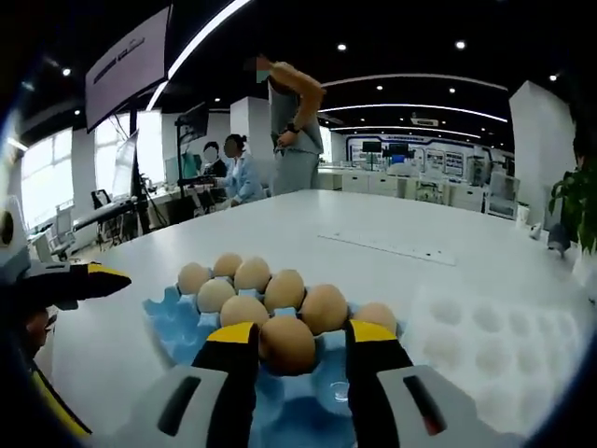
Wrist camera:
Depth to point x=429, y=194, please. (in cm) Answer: Depth: 463.2 centimetres.
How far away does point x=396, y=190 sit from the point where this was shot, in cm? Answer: 229.9 centimetres or so.
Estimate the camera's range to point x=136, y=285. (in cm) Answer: I'd say 23.9 centimetres.
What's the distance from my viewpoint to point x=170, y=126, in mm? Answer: Approximately 3465 millimetres.
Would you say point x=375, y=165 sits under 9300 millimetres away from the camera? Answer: Yes
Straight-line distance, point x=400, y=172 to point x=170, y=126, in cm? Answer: Estimated: 496.5 centimetres.
